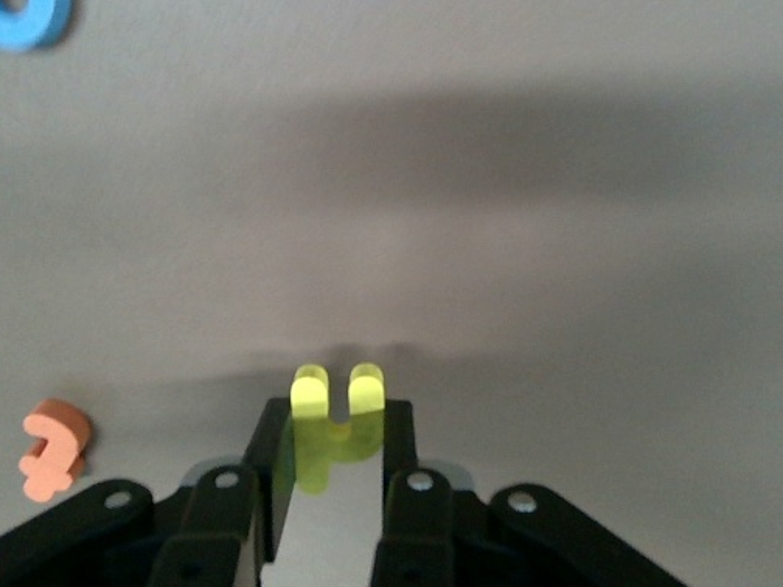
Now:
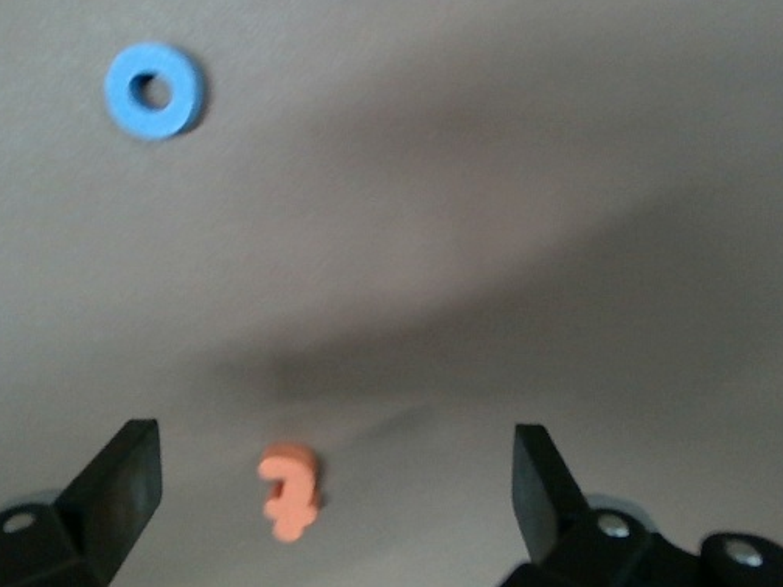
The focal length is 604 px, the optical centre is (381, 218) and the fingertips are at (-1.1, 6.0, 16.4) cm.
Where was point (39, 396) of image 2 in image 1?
out of view
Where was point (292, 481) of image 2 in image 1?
[57, 444]
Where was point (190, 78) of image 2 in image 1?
out of view
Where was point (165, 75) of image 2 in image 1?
out of view
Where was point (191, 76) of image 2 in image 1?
out of view
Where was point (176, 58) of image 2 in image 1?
out of view
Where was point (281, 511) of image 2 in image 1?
[37, 470]
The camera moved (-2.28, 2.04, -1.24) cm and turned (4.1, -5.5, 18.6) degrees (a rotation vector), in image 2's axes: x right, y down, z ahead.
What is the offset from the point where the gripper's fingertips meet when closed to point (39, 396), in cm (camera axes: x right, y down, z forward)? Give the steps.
In image 1: out of view, so can't triangulate
Depth by eye ≈ 19.0 cm
Right of the camera ≈ -10.9 cm
Down from the camera ≈ 5.7 cm
From the fingertips = (right, down, depth) - fingertips = (-10.9, 5.7, 19.0) - (-1.1, 6.0, 16.4) = (-9.8, -0.3, 2.6) cm
Between the fingers? no
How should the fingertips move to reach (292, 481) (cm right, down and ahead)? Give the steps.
In image 1: (57, 444)
Lens distortion: small
Corrected for the turn = (57, 444) rotated by (-4.1, 5.5, -18.6) degrees = (211, 567)
Parallax in y = 567 - 481 = 86 px
Pixels from centre = 567 - 218 = 349 px
Depth = (focal length * move down - pixels from centre * move ahead) / parallax = (604 * 2.04 - 349 * (-1.24)) / 86 = (1232.16 - (-432.76)) / 86 = 1664.92 / 86 = 19.4 cm
Right of the camera = (x - centre x) * depth / focal length = (292 - 381) * 19.4 / 604 = -2.9 cm
Down from the camera = (y - centre y) * depth / focal length = (481 - 218) * 19.4 / 604 = 8.4 cm
From the fingertips = (right, down, depth) - fingertips = (-2.9, 8.4, 19.4) - (-1.1, 6.0, 16.4) = (-1.8, 2.4, 3.0) cm
Between the fingers? no
